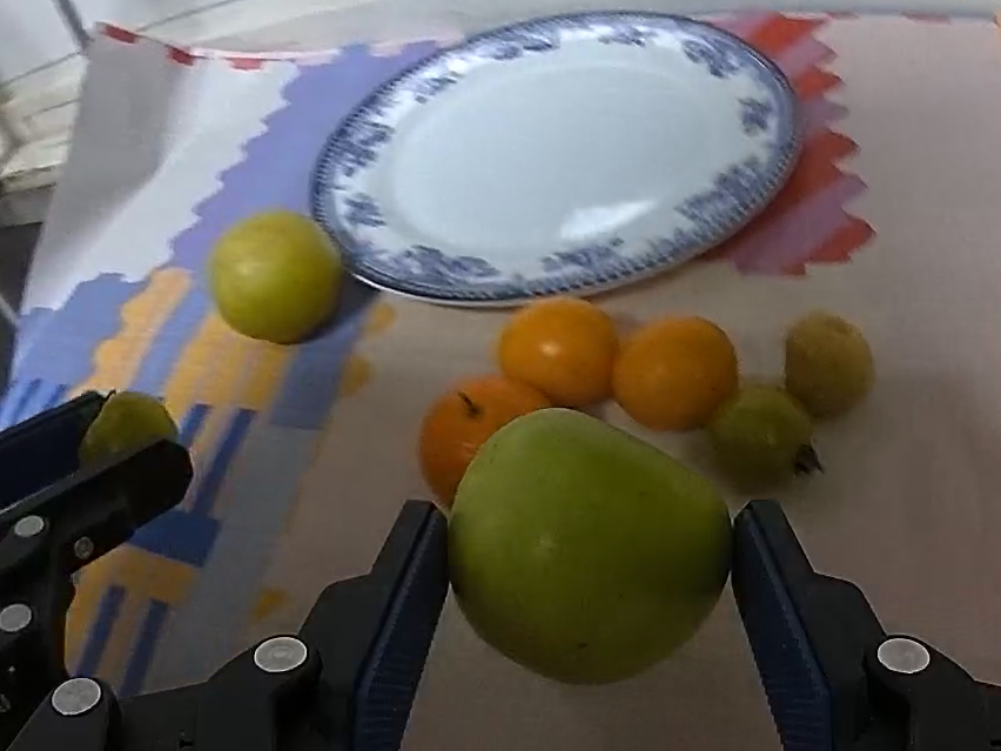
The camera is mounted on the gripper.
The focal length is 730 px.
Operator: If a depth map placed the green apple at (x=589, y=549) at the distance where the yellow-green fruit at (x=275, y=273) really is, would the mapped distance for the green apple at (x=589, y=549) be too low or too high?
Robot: Too high.
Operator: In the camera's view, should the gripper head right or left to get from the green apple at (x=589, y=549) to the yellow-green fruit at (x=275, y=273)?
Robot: Left.
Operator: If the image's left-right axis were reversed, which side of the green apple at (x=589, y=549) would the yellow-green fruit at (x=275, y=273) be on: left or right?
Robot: Right.
